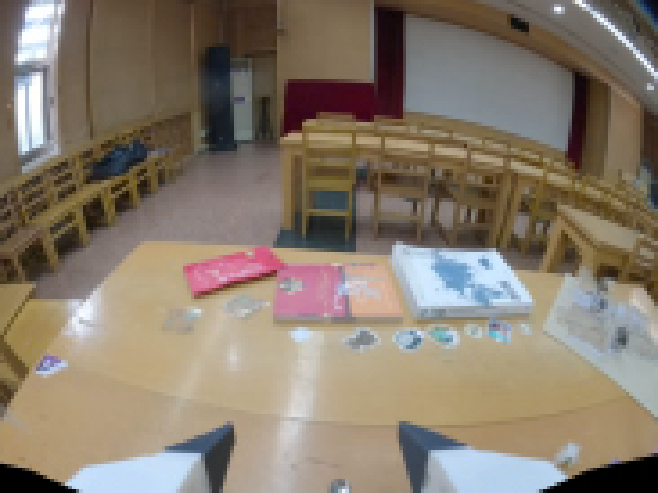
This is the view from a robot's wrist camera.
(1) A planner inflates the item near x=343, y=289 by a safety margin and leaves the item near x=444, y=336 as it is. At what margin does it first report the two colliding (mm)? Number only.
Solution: 55
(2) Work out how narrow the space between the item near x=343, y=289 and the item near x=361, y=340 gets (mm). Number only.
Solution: 25
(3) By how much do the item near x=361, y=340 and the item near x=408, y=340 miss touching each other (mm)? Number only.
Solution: 25
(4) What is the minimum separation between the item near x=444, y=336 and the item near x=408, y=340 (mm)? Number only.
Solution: 12
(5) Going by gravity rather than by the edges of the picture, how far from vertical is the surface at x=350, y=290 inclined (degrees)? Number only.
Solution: 88
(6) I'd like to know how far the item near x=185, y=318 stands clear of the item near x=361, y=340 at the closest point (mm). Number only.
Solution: 268
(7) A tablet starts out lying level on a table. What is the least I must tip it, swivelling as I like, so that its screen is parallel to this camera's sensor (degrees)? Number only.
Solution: 62
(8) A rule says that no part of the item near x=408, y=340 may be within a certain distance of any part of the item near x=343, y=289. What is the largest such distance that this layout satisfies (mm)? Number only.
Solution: 29
